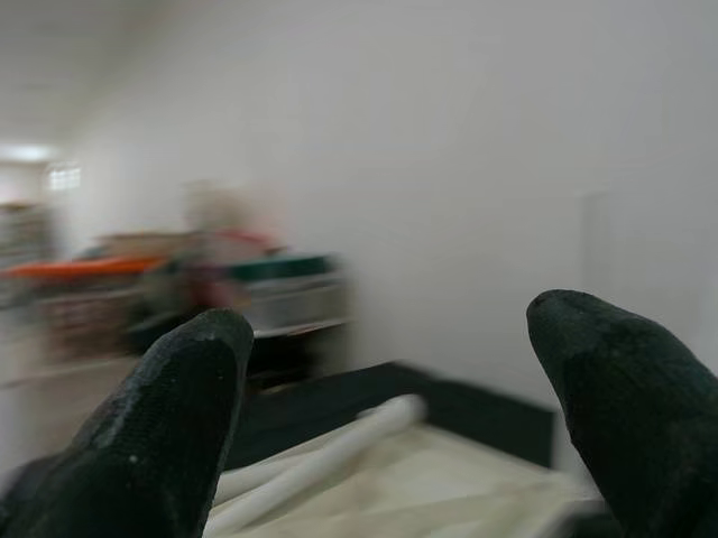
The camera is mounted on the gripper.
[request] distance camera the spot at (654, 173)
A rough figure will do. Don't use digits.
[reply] Seventy-nine centimetres
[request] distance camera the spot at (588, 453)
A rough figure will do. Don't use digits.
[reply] Eight centimetres
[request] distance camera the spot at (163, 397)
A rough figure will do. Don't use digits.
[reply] Seven centimetres
